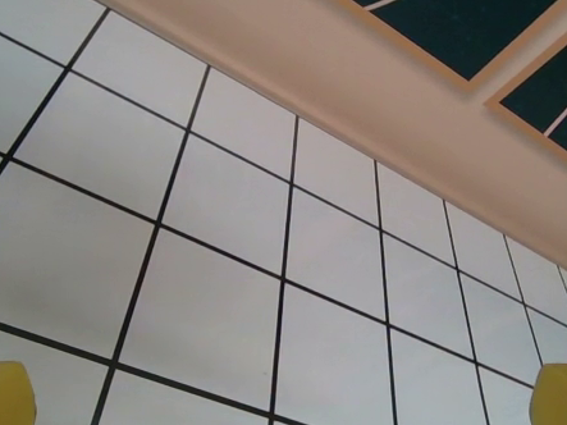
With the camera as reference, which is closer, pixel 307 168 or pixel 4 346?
pixel 4 346

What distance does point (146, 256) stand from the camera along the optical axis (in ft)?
1.047

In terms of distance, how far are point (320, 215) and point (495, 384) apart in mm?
211

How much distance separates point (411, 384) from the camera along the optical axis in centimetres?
38.6

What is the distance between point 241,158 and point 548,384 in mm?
352

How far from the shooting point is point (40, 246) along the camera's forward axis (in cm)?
28.4

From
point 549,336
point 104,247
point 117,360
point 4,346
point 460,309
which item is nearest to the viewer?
point 4,346

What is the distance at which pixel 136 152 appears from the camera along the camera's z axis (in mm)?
362

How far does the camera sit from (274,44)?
49.4cm

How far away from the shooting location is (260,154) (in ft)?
1.447

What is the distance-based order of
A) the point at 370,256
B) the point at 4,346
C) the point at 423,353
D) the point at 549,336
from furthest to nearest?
1. the point at 549,336
2. the point at 370,256
3. the point at 423,353
4. the point at 4,346

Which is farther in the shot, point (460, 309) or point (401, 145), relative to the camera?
point (401, 145)

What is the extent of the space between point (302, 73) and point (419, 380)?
0.310 metres

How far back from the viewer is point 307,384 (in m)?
0.333

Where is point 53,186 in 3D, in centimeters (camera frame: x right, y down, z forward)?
(-14.3, -1.6, 31.0)

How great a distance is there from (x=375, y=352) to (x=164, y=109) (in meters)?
0.251

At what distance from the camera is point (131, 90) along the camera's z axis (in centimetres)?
39.5

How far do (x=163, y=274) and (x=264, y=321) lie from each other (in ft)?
0.247

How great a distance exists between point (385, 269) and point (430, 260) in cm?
7.0

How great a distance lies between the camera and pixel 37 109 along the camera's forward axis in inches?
13.21

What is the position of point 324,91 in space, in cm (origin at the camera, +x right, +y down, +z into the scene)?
(4.3, -12.7, 52.9)

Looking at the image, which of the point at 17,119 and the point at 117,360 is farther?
the point at 17,119

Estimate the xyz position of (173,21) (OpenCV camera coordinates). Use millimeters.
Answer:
(-107, -185, 483)
